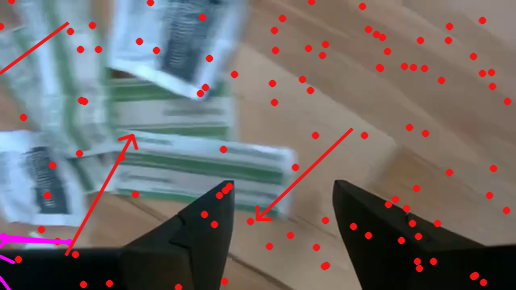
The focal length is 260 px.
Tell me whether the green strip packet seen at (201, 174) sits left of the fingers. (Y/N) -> Y
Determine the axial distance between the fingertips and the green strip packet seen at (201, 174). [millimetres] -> 14mm
